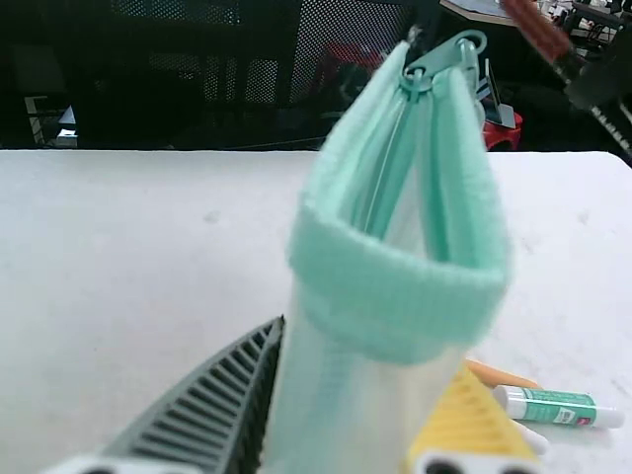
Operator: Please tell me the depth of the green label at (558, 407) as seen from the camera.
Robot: 29.0 cm.
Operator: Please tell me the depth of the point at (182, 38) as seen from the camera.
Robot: 56.4 cm.
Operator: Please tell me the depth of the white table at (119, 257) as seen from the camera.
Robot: 36.2 cm.
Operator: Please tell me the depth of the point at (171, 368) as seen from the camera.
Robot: 29.1 cm.
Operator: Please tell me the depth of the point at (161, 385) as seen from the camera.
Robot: 28.1 cm.
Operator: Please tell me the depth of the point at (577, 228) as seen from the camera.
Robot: 49.0 cm.
